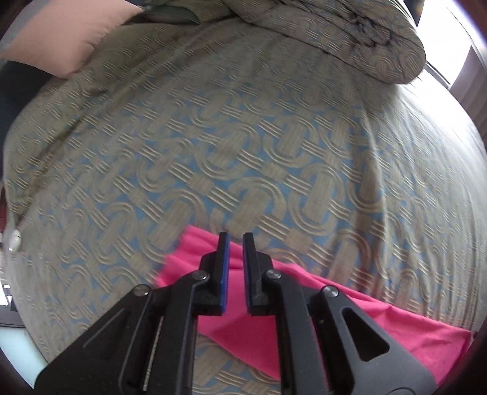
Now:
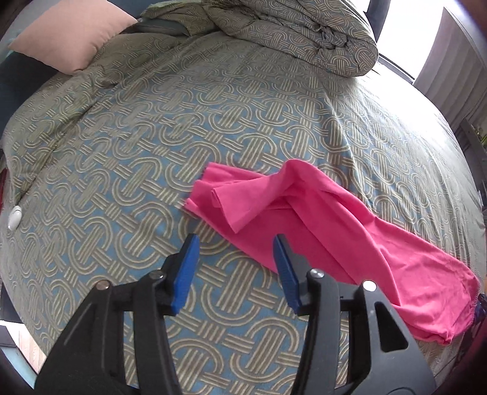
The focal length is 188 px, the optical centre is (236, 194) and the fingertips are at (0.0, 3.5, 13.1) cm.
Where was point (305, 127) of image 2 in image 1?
[330, 168]
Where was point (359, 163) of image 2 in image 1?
[392, 224]
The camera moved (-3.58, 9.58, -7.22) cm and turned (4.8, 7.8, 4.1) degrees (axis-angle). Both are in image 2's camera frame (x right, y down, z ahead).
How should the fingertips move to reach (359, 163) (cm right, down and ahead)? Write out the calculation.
Same point in image 1: (392, 224)
Lens distortion: too large to triangulate
Estimated depth ≈ 27.0 cm
Right of the camera ≈ 21.3 cm
Down from the camera ≈ -5.3 cm
From the fingertips = (right, down, depth) − fingertips = (21.3, -5.3, 27.0) − (0.0, 3.5, 13.1) = (21.3, -8.8, 13.9) cm
Between the fingers? no
